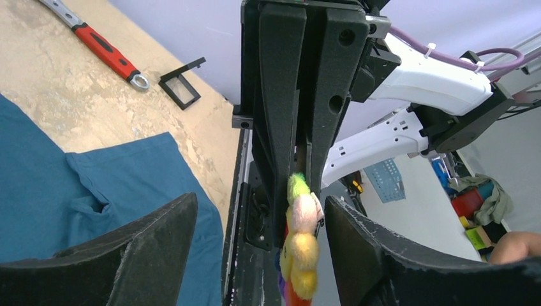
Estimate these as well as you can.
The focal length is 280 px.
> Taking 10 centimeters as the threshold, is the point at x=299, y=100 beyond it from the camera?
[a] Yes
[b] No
[a]
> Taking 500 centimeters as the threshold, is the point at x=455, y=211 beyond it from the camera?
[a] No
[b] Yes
[a]
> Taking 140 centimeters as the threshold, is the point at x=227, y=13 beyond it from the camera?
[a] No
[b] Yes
[a]
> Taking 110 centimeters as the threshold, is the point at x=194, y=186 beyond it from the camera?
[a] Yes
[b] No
[b]
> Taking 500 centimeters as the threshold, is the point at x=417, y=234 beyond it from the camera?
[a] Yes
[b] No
[b]
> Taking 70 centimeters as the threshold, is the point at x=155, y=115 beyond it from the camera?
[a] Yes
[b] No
[b]
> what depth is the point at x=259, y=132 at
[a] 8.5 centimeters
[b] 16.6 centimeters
[b]
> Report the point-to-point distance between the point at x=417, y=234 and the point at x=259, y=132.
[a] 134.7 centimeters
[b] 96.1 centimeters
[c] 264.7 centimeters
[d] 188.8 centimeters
[c]
